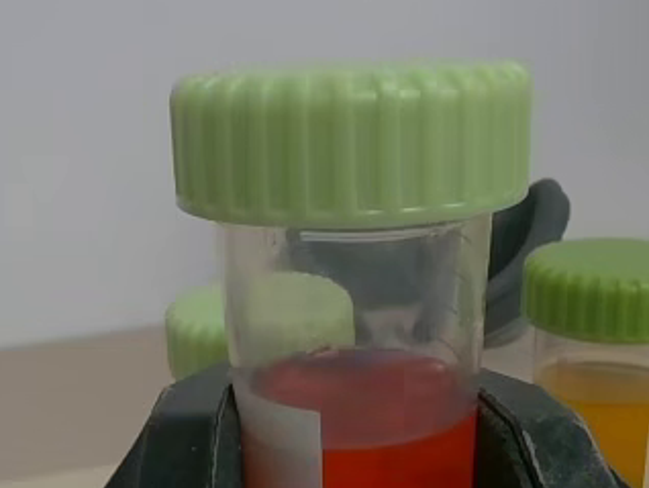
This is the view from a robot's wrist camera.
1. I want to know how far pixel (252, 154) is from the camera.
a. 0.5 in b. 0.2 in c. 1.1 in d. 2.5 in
d
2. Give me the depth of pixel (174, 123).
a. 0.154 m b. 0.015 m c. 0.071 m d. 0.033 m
c
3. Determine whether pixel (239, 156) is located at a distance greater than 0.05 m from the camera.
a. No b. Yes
b
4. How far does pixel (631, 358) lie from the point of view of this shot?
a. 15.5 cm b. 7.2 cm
a
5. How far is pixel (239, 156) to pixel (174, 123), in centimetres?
0.9 cm
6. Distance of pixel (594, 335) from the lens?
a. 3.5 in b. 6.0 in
b
